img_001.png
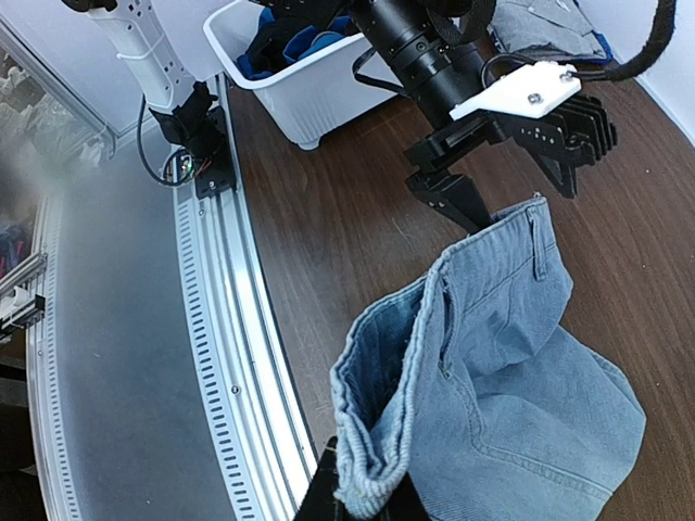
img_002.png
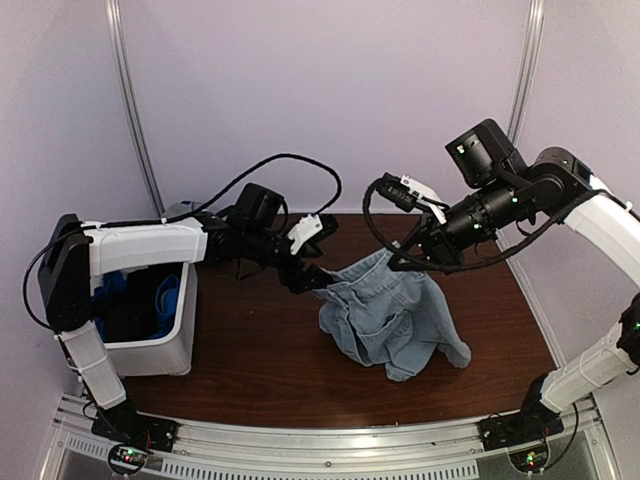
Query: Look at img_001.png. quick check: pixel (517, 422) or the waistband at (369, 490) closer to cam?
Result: The waistband at (369, 490) is nearer.
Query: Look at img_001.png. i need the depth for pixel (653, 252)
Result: It's 369mm away.
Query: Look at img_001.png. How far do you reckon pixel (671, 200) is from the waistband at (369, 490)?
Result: I get 568mm.
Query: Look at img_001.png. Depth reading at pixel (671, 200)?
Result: Somewhere near 384mm.
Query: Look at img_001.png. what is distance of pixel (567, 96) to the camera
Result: 141mm or so.
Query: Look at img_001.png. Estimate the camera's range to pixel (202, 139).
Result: Maybe 530mm.
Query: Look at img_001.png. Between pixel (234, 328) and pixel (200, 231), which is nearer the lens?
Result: Pixel (234, 328) is in front.
